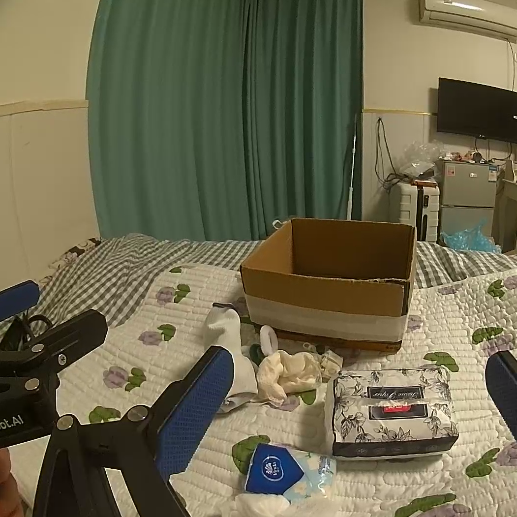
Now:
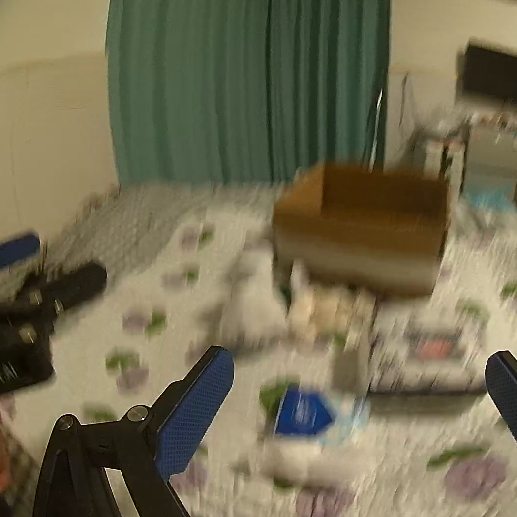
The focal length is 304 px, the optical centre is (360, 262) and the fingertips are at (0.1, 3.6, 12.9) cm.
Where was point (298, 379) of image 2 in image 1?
[267, 439]
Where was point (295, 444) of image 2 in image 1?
[265, 499]
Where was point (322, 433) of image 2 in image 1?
[290, 488]
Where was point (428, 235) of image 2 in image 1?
[394, 286]
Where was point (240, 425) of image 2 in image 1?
[215, 477]
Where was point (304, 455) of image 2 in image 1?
[274, 509]
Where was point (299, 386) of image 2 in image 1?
[268, 446]
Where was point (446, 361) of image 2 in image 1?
[411, 414]
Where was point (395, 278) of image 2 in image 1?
[362, 332]
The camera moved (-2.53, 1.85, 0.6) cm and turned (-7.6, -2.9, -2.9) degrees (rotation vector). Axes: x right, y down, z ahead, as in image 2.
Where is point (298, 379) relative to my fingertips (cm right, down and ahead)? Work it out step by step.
In image 1: (267, 439)
Lens distortion: too large to triangulate
Estimated depth ≈ 27.6 cm
Right of the camera ≈ -6.0 cm
Down from the camera ≈ 11.3 cm
From the fingertips = (right, down, depth) - fingertips = (-6.0, 11.3, 27.6) - (0.1, 3.6, 12.9) = (-6.1, 7.7, 14.7) cm
Between the fingers? no
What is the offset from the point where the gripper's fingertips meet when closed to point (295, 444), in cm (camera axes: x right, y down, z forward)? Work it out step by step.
In image 1: (265, 499)
Lens distortion: too large to triangulate
Estimated depth ≈ 19.3 cm
Right of the camera ≈ -4.8 cm
Down from the camera ≈ 13.5 cm
From the fingertips = (right, down, depth) - fingertips = (-4.8, 13.5, 19.3) - (0.1, 3.6, 12.9) = (-4.9, 9.9, 6.4) cm
Between the fingers? no
